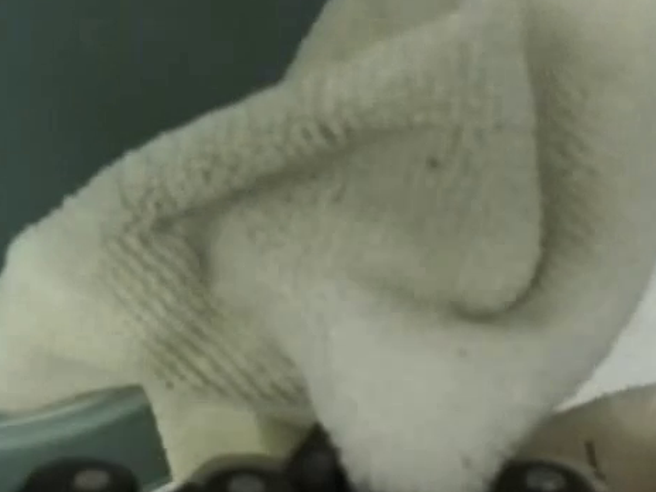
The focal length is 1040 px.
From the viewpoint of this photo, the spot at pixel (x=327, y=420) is 5 in away.
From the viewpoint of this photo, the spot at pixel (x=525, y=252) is 6 in away.
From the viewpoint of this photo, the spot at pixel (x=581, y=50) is 6 in away.
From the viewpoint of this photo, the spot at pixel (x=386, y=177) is 6 in away.
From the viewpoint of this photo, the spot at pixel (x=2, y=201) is 10 in away.
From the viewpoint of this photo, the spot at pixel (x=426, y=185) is 6 in away.
